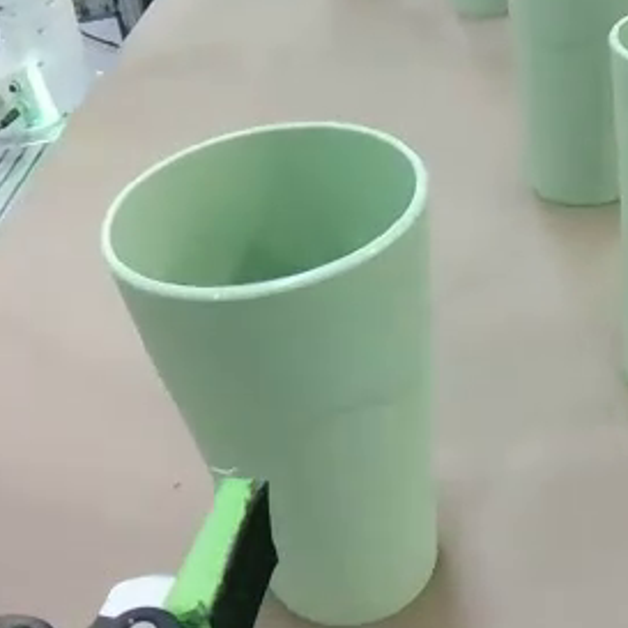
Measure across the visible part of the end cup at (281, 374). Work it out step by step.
Real span ≈ 7.5 cm
Endpoints: (159, 378), (430, 370)
Span in the image = √((430 - 159)² + (378 - 370)²) = 271 px
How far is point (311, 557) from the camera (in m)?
0.250
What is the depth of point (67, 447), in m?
0.367
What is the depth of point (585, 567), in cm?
29.5
